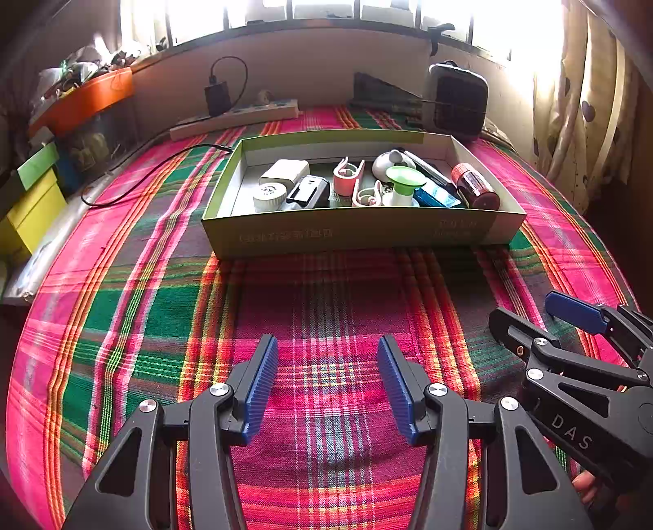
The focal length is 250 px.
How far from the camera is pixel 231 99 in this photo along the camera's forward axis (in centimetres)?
41.9

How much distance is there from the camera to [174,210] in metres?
0.21

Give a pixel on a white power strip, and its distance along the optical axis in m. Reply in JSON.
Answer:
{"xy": [233, 120], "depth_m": 0.371}

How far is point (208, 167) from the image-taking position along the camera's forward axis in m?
0.26

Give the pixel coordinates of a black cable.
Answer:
[101,205]

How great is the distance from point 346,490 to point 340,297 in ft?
0.34

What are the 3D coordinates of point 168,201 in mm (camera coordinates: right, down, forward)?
(-167, -80, 220)

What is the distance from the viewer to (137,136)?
1.364ft

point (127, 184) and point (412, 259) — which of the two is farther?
point (127, 184)

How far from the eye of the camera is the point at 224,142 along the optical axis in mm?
324

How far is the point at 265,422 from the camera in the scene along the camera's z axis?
100 millimetres

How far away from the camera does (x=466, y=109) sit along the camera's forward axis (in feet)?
0.97

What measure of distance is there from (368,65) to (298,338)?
558 millimetres

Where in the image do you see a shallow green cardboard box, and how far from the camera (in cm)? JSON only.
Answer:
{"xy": [359, 232], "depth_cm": 15.6}

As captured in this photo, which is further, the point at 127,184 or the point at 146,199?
the point at 127,184

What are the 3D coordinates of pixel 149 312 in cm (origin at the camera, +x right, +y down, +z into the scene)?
(-11.8, 2.3, 13.7)

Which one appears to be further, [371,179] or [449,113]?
[449,113]

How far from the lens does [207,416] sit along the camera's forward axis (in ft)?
0.20

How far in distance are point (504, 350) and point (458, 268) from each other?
6.6 centimetres

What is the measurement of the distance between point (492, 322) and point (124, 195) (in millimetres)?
400
